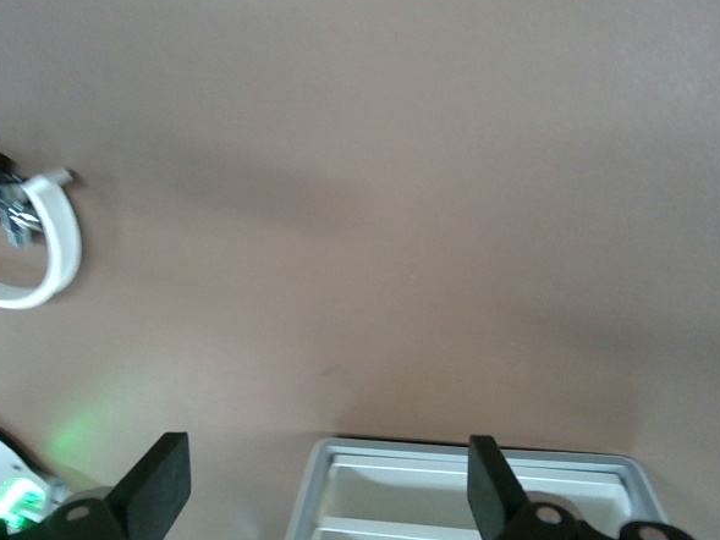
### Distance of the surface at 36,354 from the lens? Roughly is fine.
It's 0.48m away.

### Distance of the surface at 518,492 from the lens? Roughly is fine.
It's 0.12m away.

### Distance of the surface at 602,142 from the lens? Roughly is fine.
It's 0.30m away.

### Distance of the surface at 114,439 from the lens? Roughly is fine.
It's 0.52m away.

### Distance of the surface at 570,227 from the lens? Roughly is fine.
It's 0.33m away.

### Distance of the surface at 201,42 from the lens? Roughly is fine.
It's 0.32m away.

